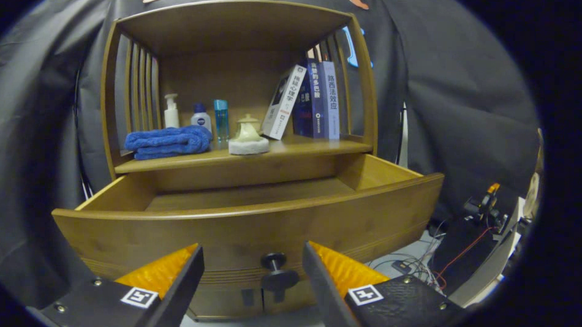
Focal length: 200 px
1. In three-dimensional space, how far apart are the point at [82, 188] and the bench located at [299, 150]? Give it in cm.
The distance is about 84.0 centimetres.
2. how far away is the pale lidded pot located at [249, 133] from the camera in this shot
Give it in cm.
It's about 34.3 centimetres away.
3. Where along the depth axis is the dark round knob located at [274, 263], counting from the camera? Give it in cm.
Maybe 17.4 centimetres.
4. Measured from the camera, is the point at [342, 270] farther than the white pump bottle located at [171, 111]? Write 1 for yes and 0 for no.
0
5. If you stretched a string from the pale lidded pot located at [249, 133] straight to the white pump bottle located at [171, 111], how long would it be? Give it in cm.
34.8 centimetres
